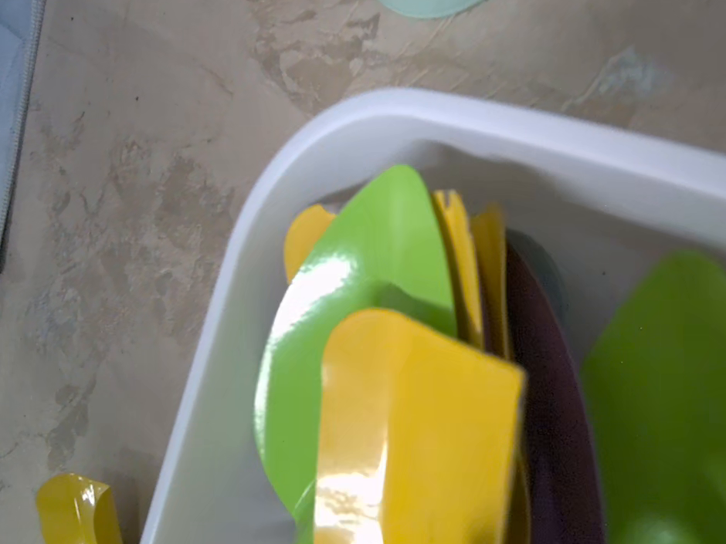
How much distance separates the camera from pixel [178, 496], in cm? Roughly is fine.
16
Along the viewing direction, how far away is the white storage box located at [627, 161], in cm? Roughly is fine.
8
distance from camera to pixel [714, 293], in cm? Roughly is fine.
9
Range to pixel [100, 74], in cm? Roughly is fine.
39
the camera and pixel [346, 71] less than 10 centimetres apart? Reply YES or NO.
NO.
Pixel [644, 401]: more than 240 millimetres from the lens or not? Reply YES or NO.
NO.
